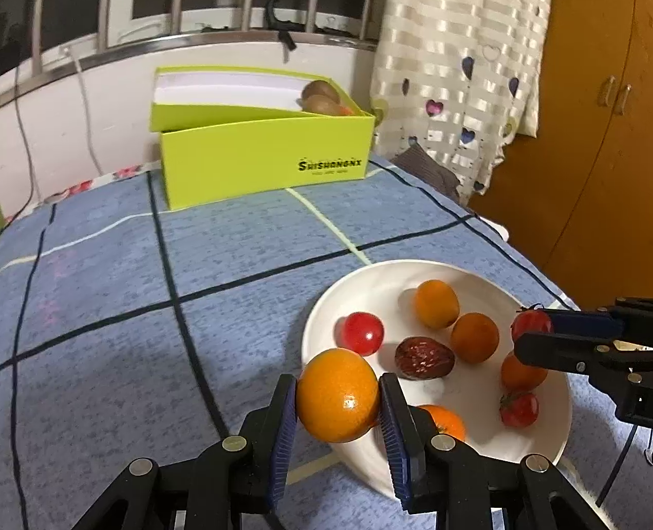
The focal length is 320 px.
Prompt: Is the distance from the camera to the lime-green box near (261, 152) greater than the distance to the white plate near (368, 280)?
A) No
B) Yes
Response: B)

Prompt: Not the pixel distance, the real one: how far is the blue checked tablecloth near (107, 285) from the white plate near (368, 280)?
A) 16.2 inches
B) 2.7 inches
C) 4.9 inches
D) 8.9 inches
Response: D)

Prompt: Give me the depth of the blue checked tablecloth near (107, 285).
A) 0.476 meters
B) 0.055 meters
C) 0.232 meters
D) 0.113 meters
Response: C)

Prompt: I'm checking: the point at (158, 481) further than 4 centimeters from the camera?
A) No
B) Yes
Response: B)

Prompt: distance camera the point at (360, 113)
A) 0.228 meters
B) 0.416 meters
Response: B)

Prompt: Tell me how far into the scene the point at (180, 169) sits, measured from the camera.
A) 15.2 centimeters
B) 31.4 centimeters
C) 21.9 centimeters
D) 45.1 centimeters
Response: B)

